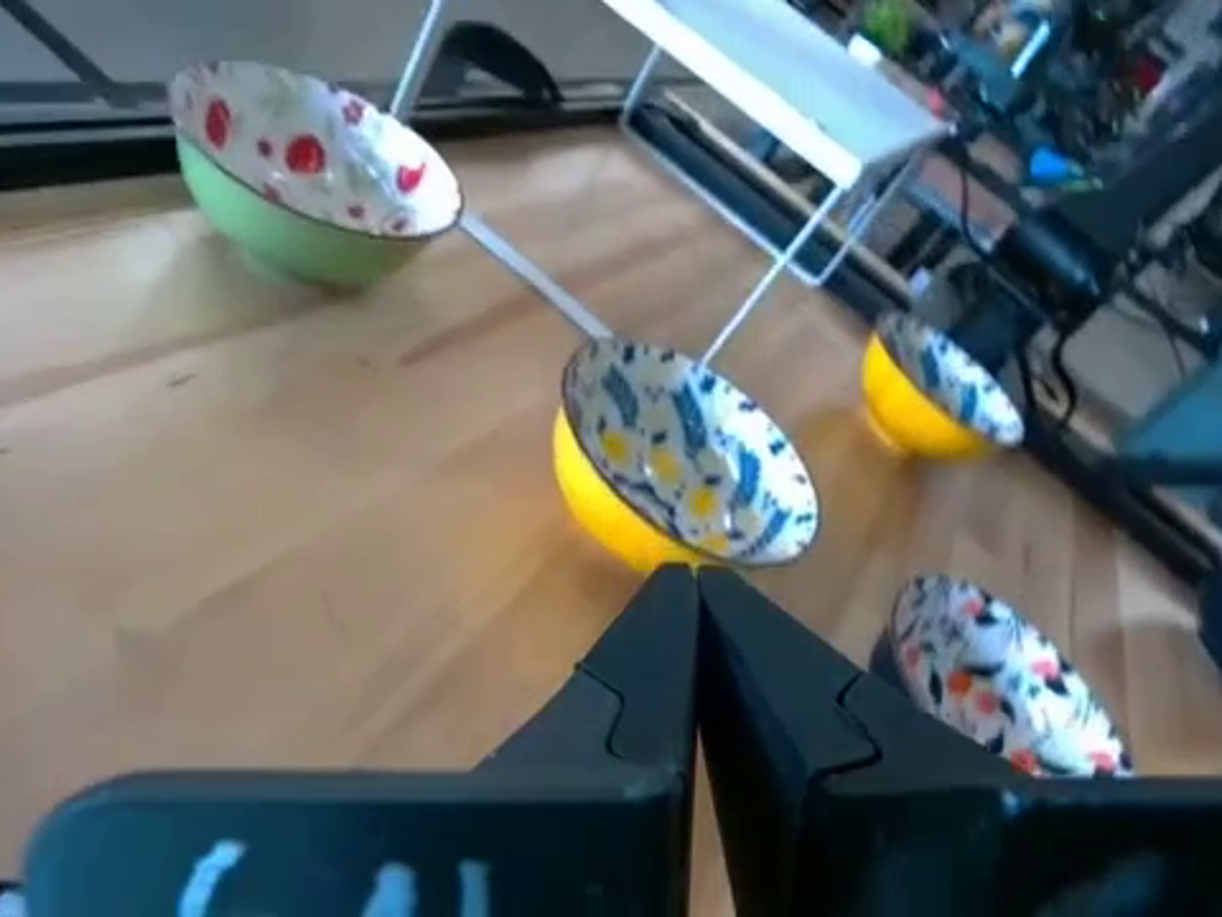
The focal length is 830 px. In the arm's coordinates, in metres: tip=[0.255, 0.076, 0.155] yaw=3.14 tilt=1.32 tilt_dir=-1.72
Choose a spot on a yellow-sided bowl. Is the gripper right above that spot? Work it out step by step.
Yellow-sided bowl: at (691, 459)
Going straight down, the gripper lands: below the image
Gap right in the image ≈ 0.087 m
Gap up in the image ≈ 0.232 m
Image right, in the arm's axes = (cos(yaw), sin(yaw)) = (cos(3.14), sin(3.14)) = (-1.000, 0.002)
Image up, in the arm's axes = (-sin(yaw), cos(yaw)) = (-0.002, -1.000)
Move = gap right × image right + gap up × image up = 0.087 × (-1.000, 0.002) + 0.232 × (-0.002, -1.000) = (-0.087, -0.232) m
Goal = tip + move = (0.255, 0.076) + (-0.087, -0.232) = (0.168, -0.156) m
Distance to move = √((-0.087)² + (-0.232)²) = 0.248 m
Lined up (within 0.02 m)? 0.248 ≥ 0.02, so no
